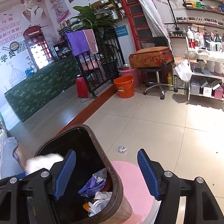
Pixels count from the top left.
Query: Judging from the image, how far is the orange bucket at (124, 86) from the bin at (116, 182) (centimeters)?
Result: 145.3 cm
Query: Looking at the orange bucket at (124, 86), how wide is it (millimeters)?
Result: 244 mm
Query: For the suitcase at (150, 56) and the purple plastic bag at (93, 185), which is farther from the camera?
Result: The suitcase
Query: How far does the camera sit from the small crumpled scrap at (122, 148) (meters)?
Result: 0.952 m
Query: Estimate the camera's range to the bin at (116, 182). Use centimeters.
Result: 17.8 cm
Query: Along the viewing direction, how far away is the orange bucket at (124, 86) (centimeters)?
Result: 149.6 cm
